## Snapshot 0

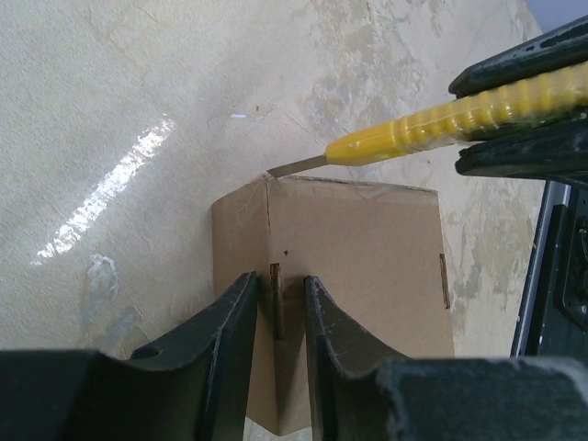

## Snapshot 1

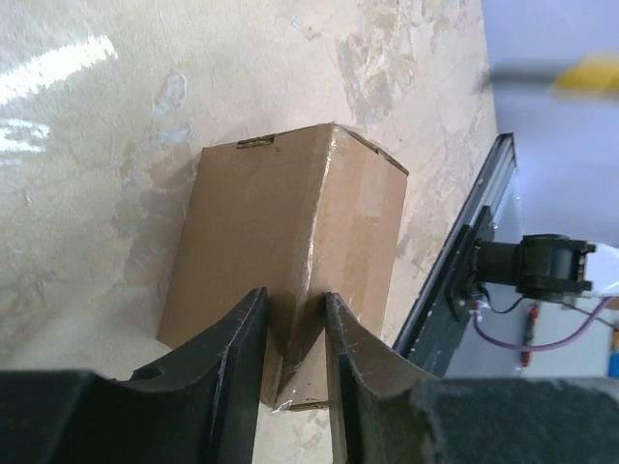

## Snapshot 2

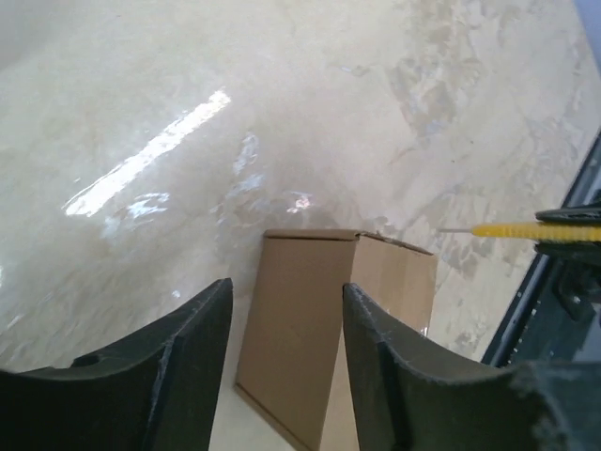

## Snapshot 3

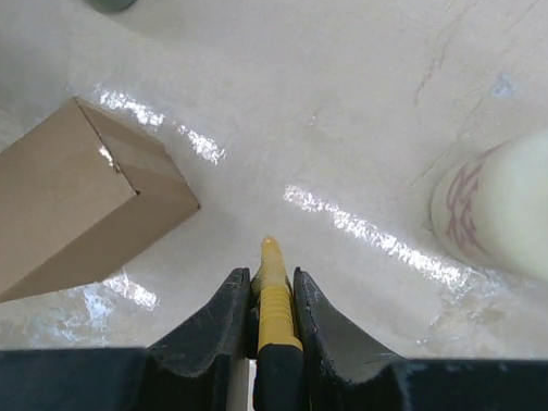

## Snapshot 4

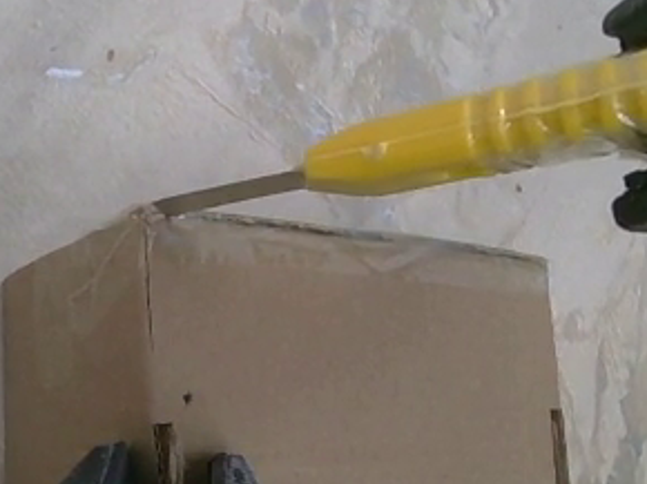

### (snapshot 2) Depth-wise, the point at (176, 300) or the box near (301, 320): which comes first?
box near (301, 320)

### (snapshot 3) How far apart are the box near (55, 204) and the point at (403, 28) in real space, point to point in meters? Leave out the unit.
0.261

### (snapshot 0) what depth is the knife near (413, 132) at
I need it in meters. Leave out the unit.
0.093

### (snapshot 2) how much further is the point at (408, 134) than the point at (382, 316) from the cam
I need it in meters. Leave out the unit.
0.237

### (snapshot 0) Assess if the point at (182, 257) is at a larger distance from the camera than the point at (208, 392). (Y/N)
Y.

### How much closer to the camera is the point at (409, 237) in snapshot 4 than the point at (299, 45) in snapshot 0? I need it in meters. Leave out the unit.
0.060

